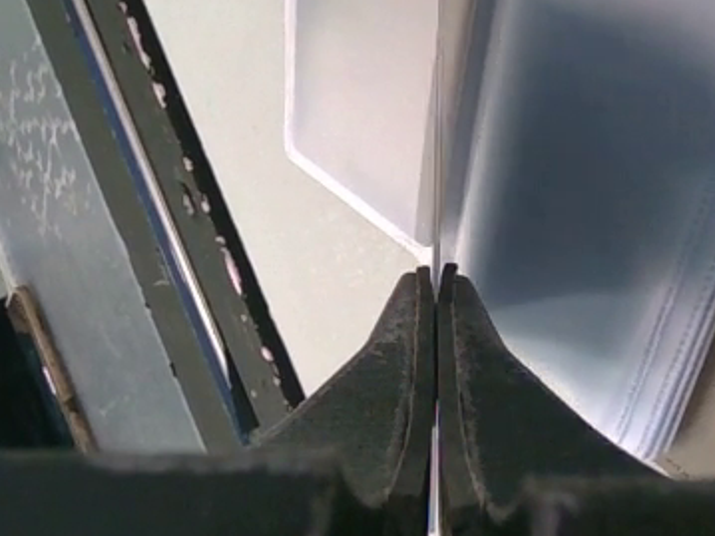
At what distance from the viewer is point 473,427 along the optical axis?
0.274 ft

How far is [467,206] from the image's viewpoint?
18.5 cm

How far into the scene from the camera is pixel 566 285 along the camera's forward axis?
0.542ft

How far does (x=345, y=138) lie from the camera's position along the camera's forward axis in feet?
0.691

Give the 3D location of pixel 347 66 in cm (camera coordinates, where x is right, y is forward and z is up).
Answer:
(-0.2, 19.9, 4.7)

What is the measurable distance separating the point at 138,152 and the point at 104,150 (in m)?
0.036

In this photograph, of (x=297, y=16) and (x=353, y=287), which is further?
(x=353, y=287)

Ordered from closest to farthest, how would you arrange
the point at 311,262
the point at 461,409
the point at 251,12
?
the point at 461,409 → the point at 251,12 → the point at 311,262

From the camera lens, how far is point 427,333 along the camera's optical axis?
4.44 inches

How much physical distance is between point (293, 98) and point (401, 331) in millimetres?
124

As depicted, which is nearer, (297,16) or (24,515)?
(24,515)

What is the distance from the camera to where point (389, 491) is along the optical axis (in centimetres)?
6.6

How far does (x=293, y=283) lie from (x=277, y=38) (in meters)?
0.089

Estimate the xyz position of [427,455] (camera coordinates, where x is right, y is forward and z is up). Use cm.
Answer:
(0.7, 8.0, -1.7)

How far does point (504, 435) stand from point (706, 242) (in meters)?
0.070

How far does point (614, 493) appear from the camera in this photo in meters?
0.032

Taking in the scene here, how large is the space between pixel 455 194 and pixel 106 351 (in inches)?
16.53

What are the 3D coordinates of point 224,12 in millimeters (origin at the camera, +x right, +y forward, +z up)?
(-43, 279, 83)

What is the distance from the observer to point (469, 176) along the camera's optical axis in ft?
0.594

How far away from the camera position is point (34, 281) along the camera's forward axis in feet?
2.274

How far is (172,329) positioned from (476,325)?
0.325 m

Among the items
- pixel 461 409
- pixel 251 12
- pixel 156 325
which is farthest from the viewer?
pixel 156 325

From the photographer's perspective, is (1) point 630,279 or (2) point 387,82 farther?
(2) point 387,82
